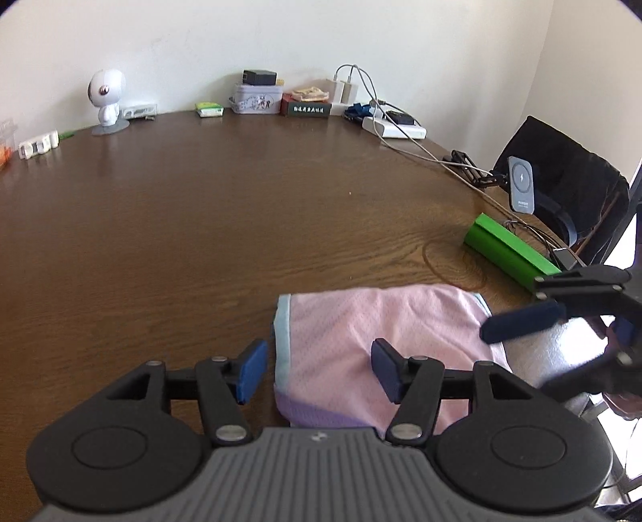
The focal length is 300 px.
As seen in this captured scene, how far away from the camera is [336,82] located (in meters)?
0.62

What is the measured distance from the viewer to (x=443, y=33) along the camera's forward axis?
0.65m

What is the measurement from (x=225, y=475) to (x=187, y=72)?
73.0 cm

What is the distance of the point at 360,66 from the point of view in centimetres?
66.6

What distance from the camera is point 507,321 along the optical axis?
0.15 metres

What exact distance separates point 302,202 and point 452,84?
0.86 meters

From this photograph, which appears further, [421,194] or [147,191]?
[421,194]

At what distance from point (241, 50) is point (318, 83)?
0.22 meters

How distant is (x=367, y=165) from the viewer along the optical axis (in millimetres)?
450

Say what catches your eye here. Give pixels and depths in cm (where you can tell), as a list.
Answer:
- phone stand (521, 184): 39.0 cm
- folded pink garment (381, 333)
- green box (510, 252): 29.6 cm
- brown table (201, 224): 27.2 cm

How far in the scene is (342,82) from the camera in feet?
2.07

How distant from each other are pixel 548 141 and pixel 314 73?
0.77 meters

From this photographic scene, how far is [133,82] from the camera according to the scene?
18.37 inches

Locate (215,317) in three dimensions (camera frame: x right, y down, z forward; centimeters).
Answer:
(-7.4, 3.3, 20.0)

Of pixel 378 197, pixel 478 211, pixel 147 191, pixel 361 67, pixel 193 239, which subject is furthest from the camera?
pixel 361 67

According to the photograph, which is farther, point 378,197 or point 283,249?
point 378,197

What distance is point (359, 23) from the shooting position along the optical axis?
22.48 inches

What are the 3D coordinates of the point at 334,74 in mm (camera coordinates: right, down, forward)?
(34, -510, 659)
